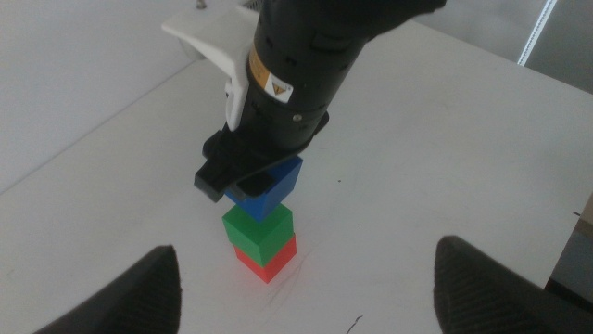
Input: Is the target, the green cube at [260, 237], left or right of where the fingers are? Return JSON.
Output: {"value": "left"}
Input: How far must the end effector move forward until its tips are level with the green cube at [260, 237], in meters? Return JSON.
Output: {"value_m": 0.253}
